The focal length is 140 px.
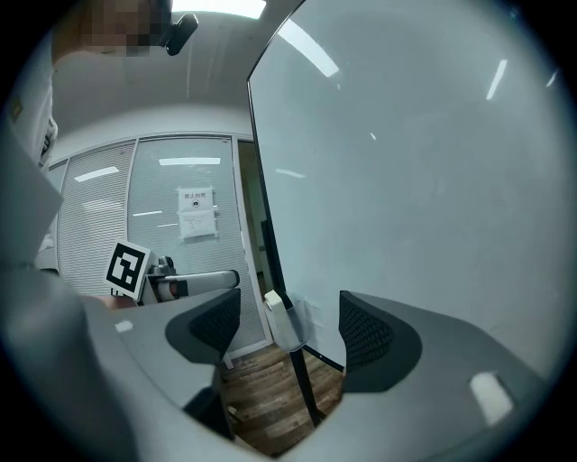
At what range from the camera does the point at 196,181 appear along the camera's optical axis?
1.123 m

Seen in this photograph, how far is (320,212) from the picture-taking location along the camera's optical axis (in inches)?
7.66

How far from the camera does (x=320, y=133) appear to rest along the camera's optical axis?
17.0 centimetres

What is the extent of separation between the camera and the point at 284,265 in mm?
290

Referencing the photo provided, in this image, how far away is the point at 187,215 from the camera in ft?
3.433

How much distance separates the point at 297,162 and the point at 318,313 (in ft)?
0.881

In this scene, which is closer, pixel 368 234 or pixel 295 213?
pixel 368 234

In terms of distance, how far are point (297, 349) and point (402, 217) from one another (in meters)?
0.276

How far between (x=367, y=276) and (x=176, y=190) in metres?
1.482

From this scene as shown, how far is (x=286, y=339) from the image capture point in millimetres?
209

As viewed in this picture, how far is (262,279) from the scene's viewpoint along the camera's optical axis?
137.2 cm

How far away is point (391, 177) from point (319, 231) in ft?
0.388

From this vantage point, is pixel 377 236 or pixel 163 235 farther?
pixel 163 235

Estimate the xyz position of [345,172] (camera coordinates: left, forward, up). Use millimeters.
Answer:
(-70, 152, 69)

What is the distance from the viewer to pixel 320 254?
0.204m

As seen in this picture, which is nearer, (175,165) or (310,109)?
(310,109)

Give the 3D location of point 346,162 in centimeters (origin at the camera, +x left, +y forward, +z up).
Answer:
(-7.0, 14.8, 8.1)
